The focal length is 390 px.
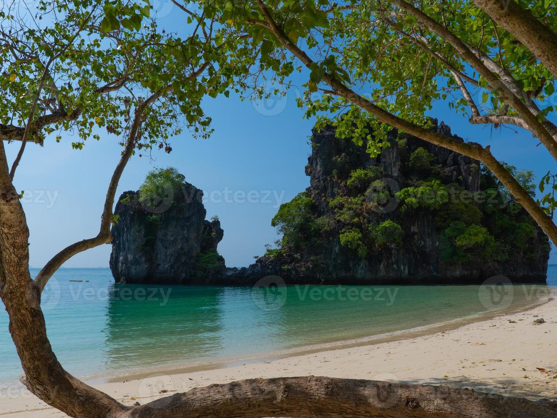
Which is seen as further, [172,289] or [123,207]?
[123,207]

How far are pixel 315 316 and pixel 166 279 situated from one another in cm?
3680

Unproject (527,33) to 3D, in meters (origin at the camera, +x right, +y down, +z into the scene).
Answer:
(1.32, -0.93, 2.02)

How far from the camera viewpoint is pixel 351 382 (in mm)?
2187

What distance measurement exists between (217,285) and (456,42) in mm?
45899

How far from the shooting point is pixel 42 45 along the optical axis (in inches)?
182

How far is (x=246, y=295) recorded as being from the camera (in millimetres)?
31390

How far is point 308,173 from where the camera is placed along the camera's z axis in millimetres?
48774

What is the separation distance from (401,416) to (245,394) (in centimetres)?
88

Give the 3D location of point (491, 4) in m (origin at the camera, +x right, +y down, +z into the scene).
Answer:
(1.11, -1.07, 1.99)

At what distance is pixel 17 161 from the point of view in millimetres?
2594

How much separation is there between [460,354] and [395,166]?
36.4 meters

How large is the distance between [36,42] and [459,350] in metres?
8.60

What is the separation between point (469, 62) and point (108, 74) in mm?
4377

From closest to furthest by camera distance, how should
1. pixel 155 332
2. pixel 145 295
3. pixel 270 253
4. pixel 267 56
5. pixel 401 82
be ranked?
1. pixel 267 56
2. pixel 401 82
3. pixel 155 332
4. pixel 145 295
5. pixel 270 253

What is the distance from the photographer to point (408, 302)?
68.4 feet

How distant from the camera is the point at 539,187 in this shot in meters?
2.93

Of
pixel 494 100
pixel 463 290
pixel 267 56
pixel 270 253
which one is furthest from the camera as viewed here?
pixel 270 253

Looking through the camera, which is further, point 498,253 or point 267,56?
point 498,253

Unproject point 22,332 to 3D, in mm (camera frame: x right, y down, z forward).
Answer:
(-1732, 835, 2645)

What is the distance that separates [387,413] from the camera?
2052mm

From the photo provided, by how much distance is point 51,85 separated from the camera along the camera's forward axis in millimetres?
3214

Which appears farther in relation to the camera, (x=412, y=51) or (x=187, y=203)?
(x=187, y=203)
